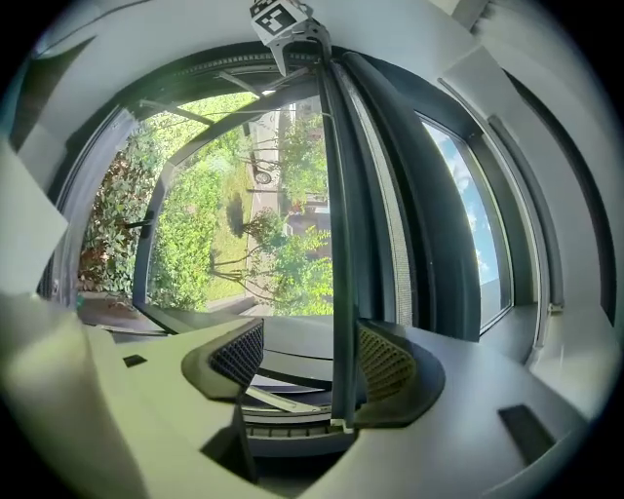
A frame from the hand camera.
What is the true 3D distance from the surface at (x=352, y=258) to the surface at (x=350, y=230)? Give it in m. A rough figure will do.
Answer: 0.02m.
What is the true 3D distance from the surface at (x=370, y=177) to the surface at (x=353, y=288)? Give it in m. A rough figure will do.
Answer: 0.09m.
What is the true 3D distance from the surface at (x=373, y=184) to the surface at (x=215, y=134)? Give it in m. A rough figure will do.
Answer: 0.63m.
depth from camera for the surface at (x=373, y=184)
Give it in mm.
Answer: 107mm.
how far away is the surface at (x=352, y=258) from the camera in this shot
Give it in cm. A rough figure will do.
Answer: 9cm.
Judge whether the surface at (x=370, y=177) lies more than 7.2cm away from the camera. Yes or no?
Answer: Yes.
